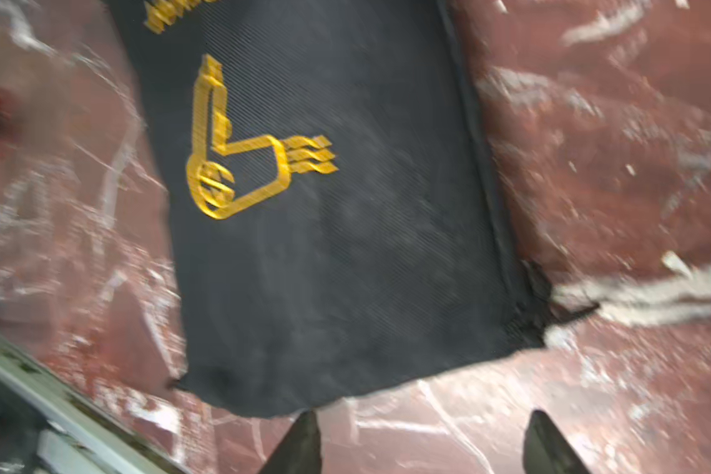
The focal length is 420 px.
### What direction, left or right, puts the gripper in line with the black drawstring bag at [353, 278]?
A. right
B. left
B

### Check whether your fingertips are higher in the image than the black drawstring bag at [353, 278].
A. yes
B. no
B

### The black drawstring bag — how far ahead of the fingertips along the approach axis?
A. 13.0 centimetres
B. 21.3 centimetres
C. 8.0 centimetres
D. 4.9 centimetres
C

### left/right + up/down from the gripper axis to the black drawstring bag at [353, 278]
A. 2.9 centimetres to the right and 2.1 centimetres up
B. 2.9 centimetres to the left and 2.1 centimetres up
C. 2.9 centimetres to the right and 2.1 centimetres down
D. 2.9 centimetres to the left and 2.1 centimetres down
D

